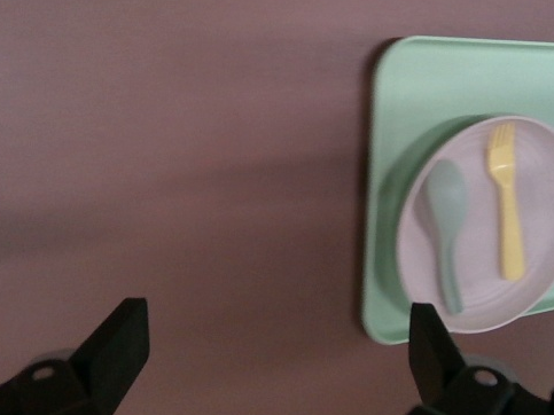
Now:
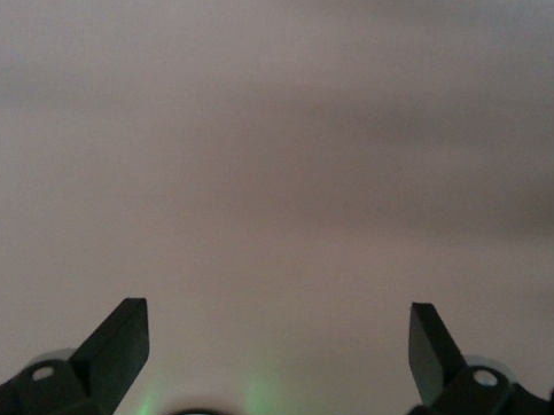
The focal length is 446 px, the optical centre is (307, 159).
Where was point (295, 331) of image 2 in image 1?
out of view
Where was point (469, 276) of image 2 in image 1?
out of view
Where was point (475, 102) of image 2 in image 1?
[188, 370]
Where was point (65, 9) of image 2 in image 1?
out of view
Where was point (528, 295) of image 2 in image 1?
out of view
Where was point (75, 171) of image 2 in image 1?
out of view
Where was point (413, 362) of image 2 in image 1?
on the gripper
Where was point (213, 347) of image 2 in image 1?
out of view
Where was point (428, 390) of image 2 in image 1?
on the gripper
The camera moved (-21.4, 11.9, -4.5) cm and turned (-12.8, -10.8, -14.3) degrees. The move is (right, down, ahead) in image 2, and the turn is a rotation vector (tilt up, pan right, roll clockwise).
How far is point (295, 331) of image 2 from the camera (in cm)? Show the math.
In image 1: out of view, so can't triangulate
Depth ≈ 54.7 cm
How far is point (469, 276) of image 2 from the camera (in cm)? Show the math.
In image 1: out of view, so can't triangulate
Depth ≈ 52.8 cm
